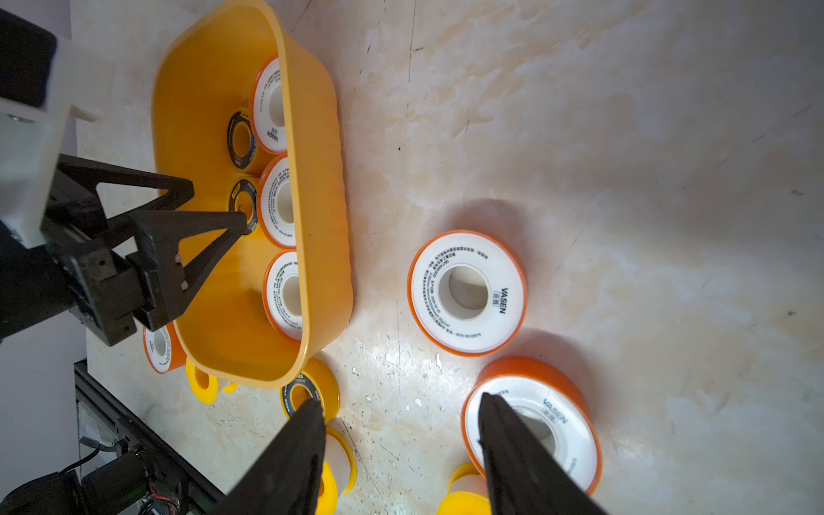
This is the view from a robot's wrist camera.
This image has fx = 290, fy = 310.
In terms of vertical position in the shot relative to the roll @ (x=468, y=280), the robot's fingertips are further down.
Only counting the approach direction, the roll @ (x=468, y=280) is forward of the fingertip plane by 10.3 centimetres.
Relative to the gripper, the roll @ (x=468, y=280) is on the right.
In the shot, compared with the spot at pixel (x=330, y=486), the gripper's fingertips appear higher.
